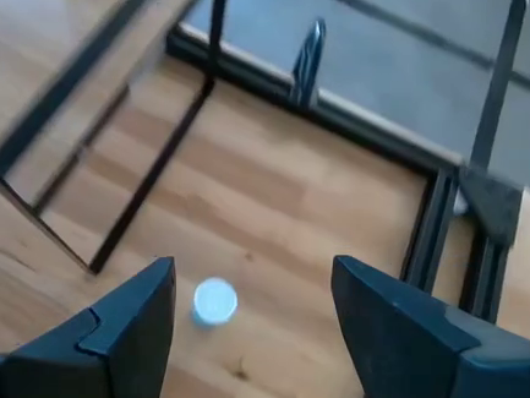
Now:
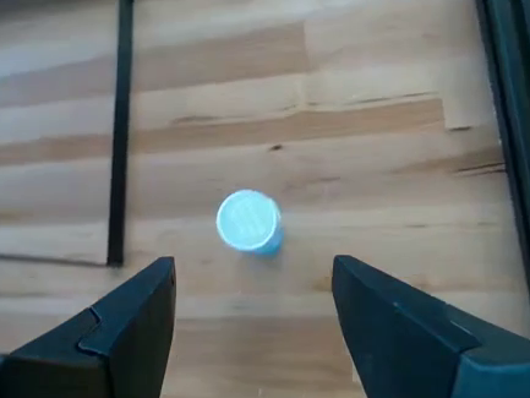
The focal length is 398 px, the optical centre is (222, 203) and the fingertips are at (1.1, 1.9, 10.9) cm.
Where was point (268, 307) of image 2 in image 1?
[186, 364]
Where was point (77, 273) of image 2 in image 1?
[61, 261]
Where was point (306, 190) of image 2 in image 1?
[252, 296]
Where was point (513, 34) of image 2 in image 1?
[422, 261]
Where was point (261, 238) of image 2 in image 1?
[219, 317]
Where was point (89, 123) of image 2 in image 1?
[132, 160]
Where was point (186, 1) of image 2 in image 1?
[242, 121]
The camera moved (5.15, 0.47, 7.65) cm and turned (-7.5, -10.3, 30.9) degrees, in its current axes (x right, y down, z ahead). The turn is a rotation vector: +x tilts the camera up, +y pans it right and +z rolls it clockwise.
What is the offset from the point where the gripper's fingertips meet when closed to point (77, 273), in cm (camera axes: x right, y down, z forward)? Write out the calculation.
Match in image 1: (61, 261)
Lens distortion: small
Corrected for the turn = (61, 261) rotated by (7.5, 10.3, -30.9) degrees = (174, 261)
Parallax in x = 174 - 77 = 97 px
Pixels from centre = 174 - 222 = -48 px
Depth = (focal length * move right - pixels from centre * move ahead) / parallax = (398 * 5.15 - (-48) * 7.65) / 97 = (2049.7 - (-367.2)) / 97 = 2416.9 / 97 = 24.9 cm
Right of the camera = (x - centre x) * depth / focal length = (77 - 222) * 24.9 / 398 = -9.1 cm
Down from the camera = (y - centre y) * depth / focal length = (273 - 203) * 24.9 / 398 = 4.4 cm
Offset = (right, down, depth) - fingertips = (-9.1, 4.4, 24.9) - (1.1, 1.9, 10.9) = (-10.2, 2.5, 14.0) cm
Would the fingertips close on that exact spot? no
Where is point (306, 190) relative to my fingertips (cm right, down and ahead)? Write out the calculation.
Match in image 1: (252, 296)
Lens distortion: small
Corrected for the turn = (252, 296) rotated by (7.5, 10.3, -30.9) degrees = (352, 199)
Parallax in x = 352 - 306 = 46 px
Pixels from centre = 352 - 222 = 130 px
Depth = (focal length * move right - pixels from centre * move ahead) / parallax = (398 * 5.15 - 130 * 7.65) / 46 = (2049.7 - 994.5) / 46 = 1055.2 / 46 = 22.9 cm
Right of the camera = (x - centre x) * depth / focal length = (306 - 222) * 22.9 / 398 = 4.8 cm
Down from the camera = (y - centre y) * depth / focal length = (190 - 203) * 22.9 / 398 = -0.7 cm
Offset = (right, down, depth) - fingertips = (4.8, -0.7, 22.9) - (1.1, 1.9, 10.9) = (3.7, -2.6, 12.0) cm
Would the fingertips close on that exact spot? no
